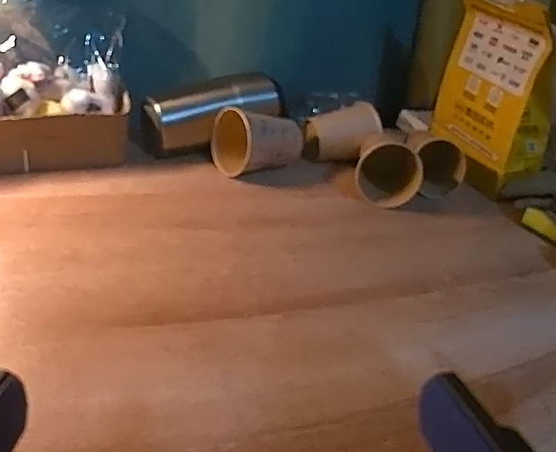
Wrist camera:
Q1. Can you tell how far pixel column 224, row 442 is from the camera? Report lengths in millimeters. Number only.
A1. 251

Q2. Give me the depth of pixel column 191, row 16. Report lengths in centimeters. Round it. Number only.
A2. 56

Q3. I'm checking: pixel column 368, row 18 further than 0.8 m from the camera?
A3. No.

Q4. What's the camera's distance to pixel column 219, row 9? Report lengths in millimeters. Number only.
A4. 558

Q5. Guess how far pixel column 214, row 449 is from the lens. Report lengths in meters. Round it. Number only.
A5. 0.25

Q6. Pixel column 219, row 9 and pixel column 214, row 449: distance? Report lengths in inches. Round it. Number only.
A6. 20

